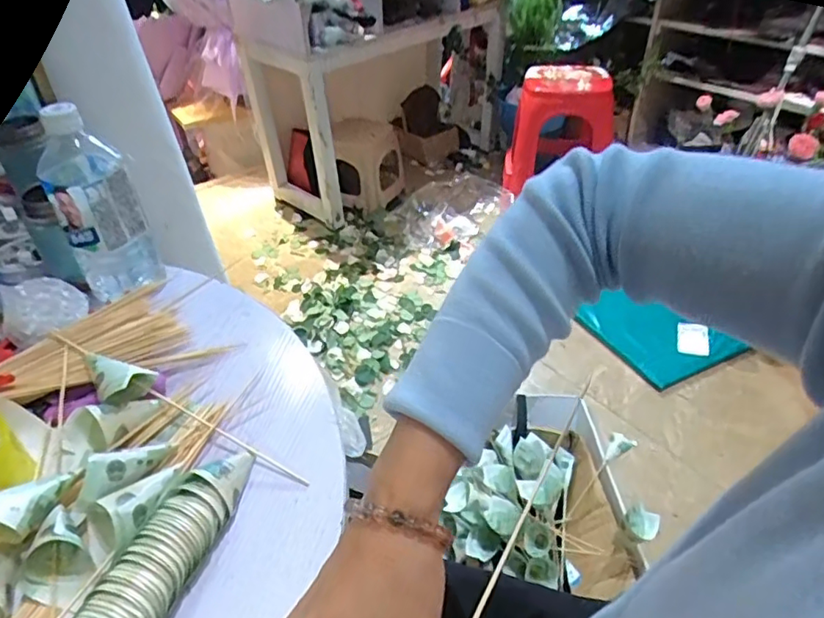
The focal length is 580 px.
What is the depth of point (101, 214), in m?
0.538
